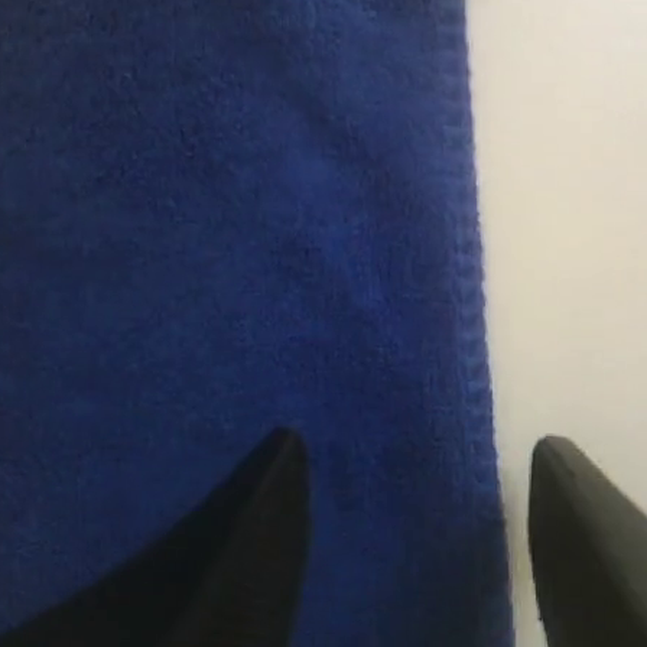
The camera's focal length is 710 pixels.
L/R offset from the jaws to the blue towel at (x=218, y=234): left 38 millimeters
the blue towel at (x=218, y=234) axial distance ahead of gripper: 35 millimeters
Wrist-cam up/down from the gripper axis toward the blue towel at (x=218, y=234): up
